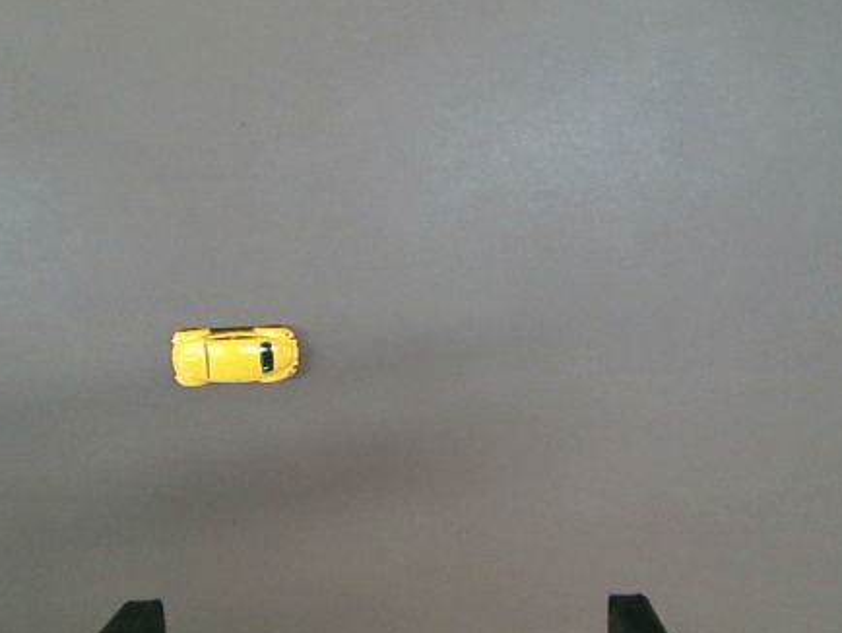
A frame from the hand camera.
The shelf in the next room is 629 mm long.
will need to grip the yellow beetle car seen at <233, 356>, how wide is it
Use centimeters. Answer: 4.5
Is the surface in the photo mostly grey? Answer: Yes, the surface is mostly grey.
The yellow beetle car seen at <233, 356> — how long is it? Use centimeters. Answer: 10.4
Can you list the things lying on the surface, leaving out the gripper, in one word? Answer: Car
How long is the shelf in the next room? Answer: The shelf in the next room is 629 mm long.
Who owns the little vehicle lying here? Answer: Can't tell from the photo.
